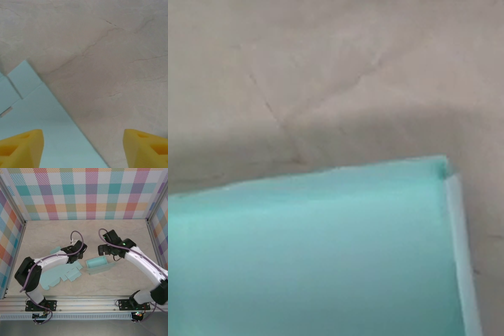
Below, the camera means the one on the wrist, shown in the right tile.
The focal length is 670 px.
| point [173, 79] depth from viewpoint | 31 cm |
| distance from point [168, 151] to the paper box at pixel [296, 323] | 9 cm |
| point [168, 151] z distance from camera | 31 cm |
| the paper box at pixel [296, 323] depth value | 29 cm |
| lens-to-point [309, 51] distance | 30 cm |
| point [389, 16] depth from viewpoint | 29 cm |
